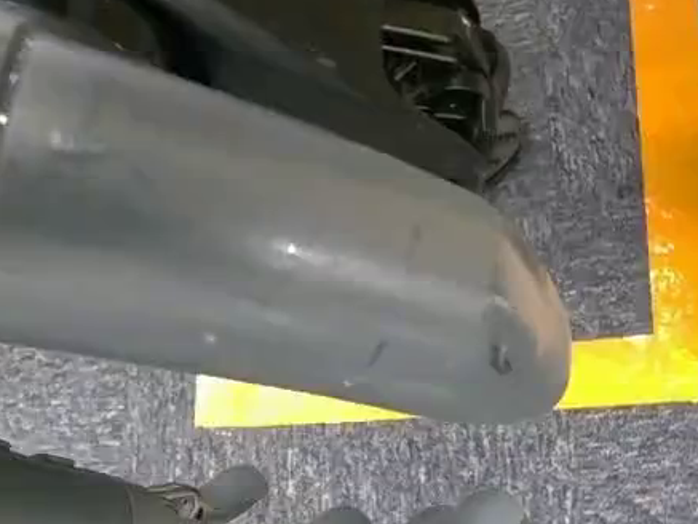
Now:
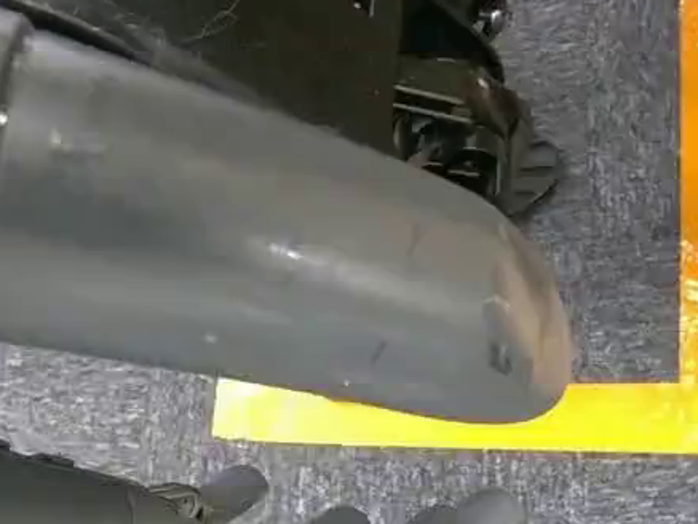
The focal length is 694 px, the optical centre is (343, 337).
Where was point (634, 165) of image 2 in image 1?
[594, 127]
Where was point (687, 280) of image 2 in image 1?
[654, 235]
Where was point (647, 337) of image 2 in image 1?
[620, 293]
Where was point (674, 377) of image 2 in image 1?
[649, 329]
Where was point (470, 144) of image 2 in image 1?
[455, 84]
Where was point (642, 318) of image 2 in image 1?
[613, 275]
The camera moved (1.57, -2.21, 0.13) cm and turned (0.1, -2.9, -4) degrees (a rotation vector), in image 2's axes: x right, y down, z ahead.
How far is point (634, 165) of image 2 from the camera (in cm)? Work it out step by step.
In image 1: (594, 127)
Lens distortion: small
Without the rotation = (594, 127) rotated by (-0.1, 2.9, 4) degrees = (649, 144)
Disparity in y = 144 - 165 = -21 px
Pixels from centre = 144 - 337 = -193 px
Depth = (focal length * move down - pixels from centre * move ahead) / disparity = (694 * (-2.21) - (-193) * 0.13) / (-21) = (-1533.74 - (-25.09)) / (-21) = -1508.65 / (-21) = 71.8 cm
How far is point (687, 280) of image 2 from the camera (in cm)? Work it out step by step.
In image 1: (654, 235)
Lens distortion: small
Without the rotation = (654, 235) rotated by (-0.1, 2.9, 4) degrees = (704, 257)
Disparity in y = 257 - 280 = -23 px
Pixels from centre = 257 - 337 = -80 px
Depth = (focal length * move down - pixels from centre * move ahead) / disparity = (694 * (-2.21) - (-80) * 0.13) / (-23) = (-1533.74 - (-10.4)) / (-23) = -1523.34 / (-23) = 66.2 cm
